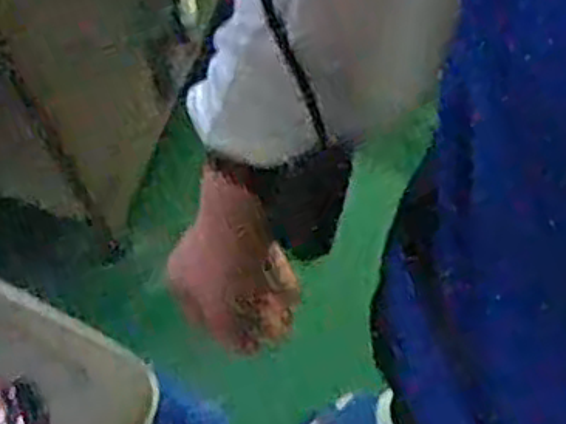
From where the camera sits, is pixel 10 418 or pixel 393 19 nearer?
pixel 393 19

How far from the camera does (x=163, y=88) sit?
1138mm

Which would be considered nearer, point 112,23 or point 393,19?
point 393,19

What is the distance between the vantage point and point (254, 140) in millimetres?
499

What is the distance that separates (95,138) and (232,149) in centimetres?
69.0

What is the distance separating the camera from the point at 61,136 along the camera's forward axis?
3.779ft

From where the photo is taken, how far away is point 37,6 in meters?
0.961

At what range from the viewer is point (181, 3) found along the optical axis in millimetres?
1047

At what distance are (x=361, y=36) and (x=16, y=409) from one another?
0.626 m

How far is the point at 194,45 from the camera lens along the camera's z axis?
1.100 meters

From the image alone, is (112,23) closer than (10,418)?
No

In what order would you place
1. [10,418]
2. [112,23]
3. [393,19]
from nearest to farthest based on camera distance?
[393,19]
[10,418]
[112,23]

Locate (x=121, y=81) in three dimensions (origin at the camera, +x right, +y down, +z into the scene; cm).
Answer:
(-17.8, -14.3, 108.9)

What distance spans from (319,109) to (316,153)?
0.033 meters

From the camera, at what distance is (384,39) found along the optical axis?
44.7 cm

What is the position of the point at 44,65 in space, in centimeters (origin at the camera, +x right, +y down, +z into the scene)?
(-25.3, -15.4, 104.5)

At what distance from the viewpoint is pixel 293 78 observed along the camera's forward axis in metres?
0.464

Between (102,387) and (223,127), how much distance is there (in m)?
0.535

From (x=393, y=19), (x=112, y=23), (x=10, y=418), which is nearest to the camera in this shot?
(x=393, y=19)

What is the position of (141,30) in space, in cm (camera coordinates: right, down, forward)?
(-15.0, -19.1, 105.1)

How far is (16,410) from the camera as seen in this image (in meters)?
0.926

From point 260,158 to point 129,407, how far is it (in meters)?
0.514
